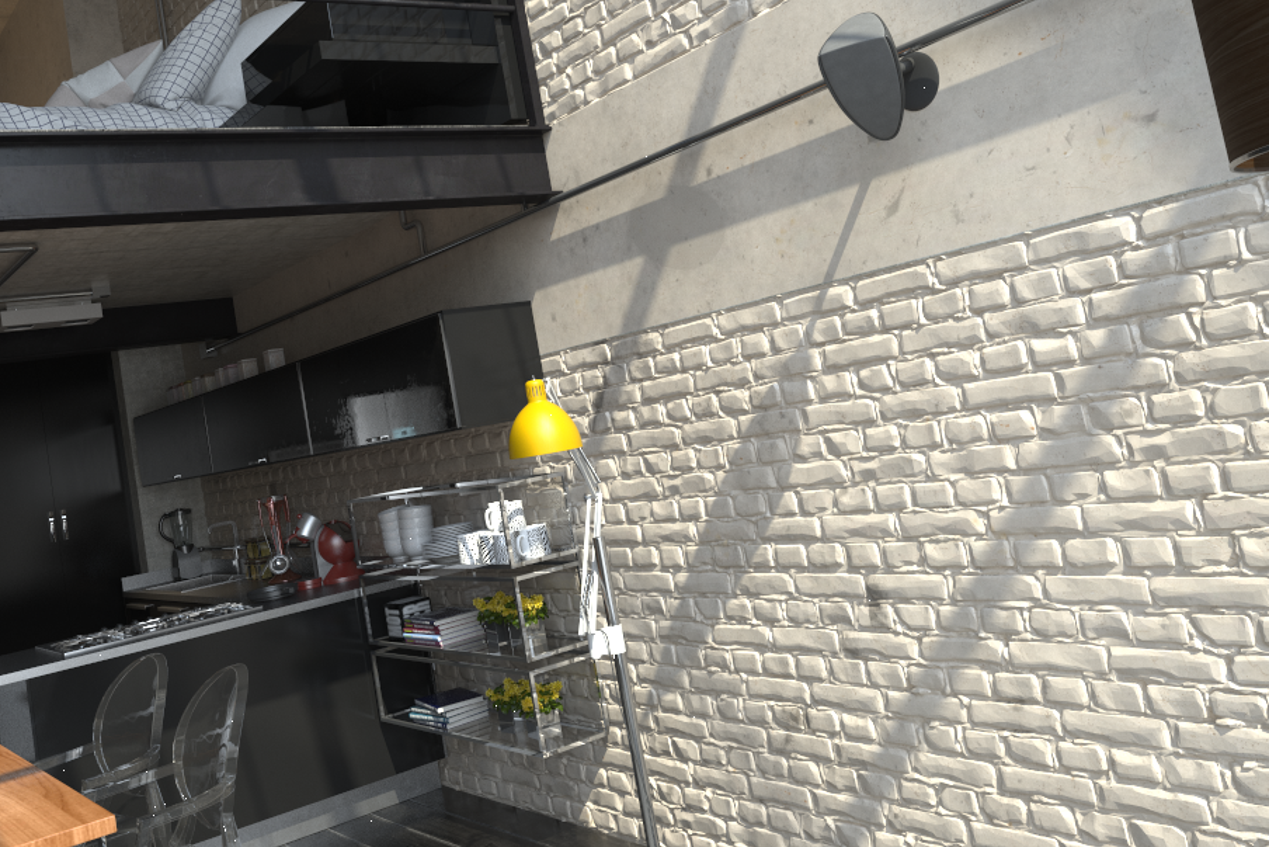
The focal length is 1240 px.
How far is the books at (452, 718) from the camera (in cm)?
496.8
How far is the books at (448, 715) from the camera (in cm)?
496.7
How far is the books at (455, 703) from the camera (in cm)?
497.3
